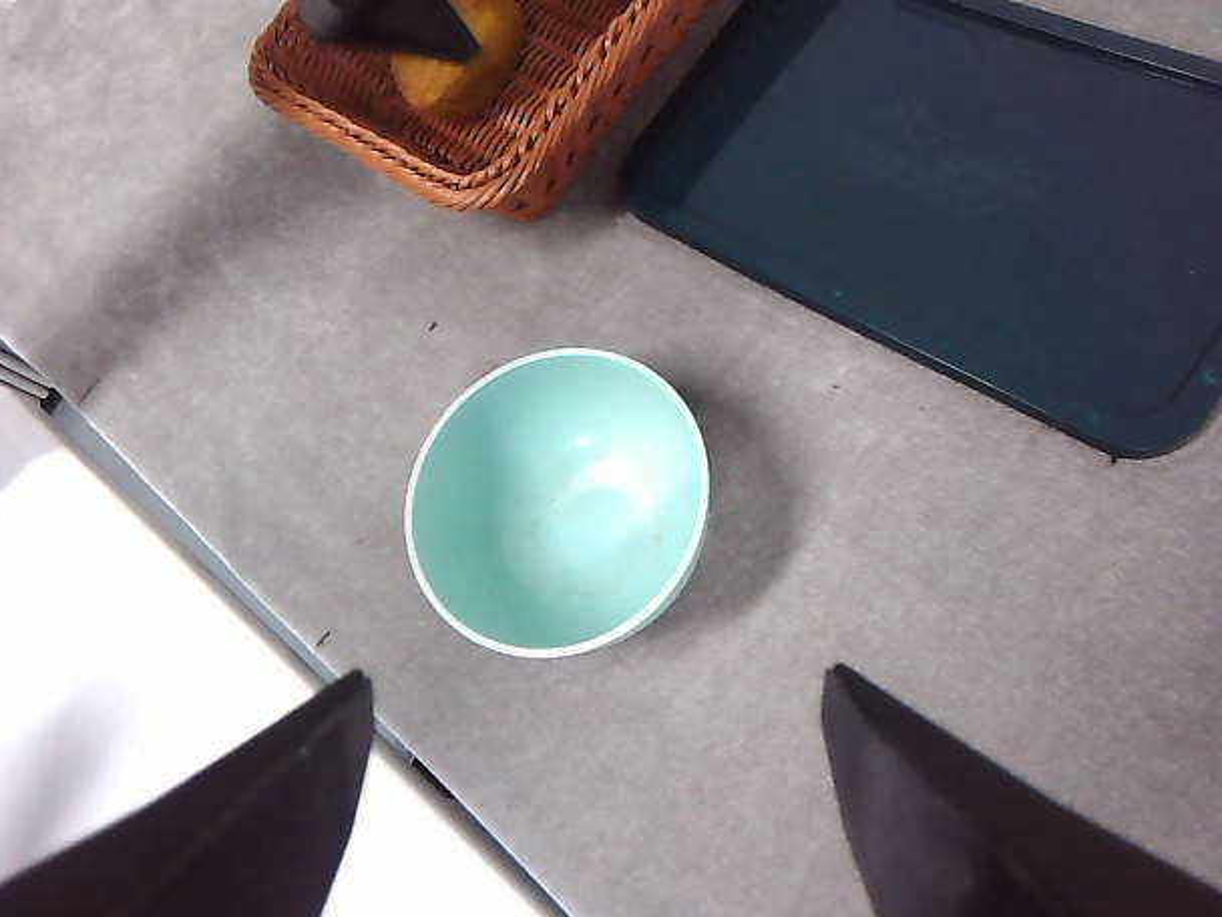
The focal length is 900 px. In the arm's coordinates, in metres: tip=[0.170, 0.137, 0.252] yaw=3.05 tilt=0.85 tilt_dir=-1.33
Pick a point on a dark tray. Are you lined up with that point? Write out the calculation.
Dark tray: pixel (941, 194)
Going straight down, the gripper lands at: (815, 813)
Gap right in the image ≈ 0.075 m
Gap up in the image ≈ 0.242 m
Image right, in the arm's axes = (cos(yaw), sin(yaw)) = (cos(3.05), sin(3.05)) = (-0.996, 0.091)
Image up, in the arm's axes = (-sin(yaw), cos(yaw)) = (-0.091, -0.996)
Move = gap right × image right + gap up × image up = 0.075 × (-0.996, 0.091) + 0.242 × (-0.091, -0.996) = (-0.097, -0.234) m
New position = tip + move = (0.170, 0.137) + (-0.097, -0.234) = (0.073, -0.097) m
Length of the move = √((-0.097)² + (-0.234)²) = 0.253 m
Lined up (within 0.02 m)? 0.253 ≥ 0.02, so no
